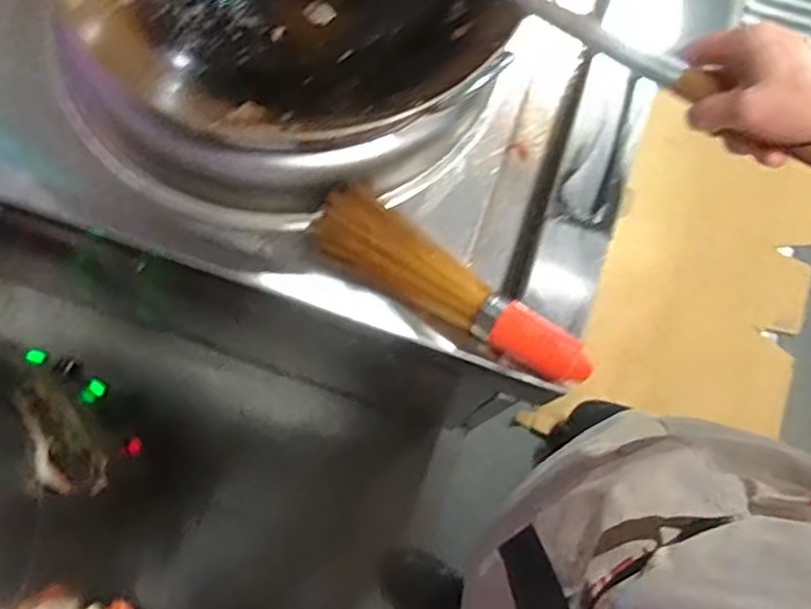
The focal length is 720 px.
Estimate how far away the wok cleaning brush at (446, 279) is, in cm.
70.8
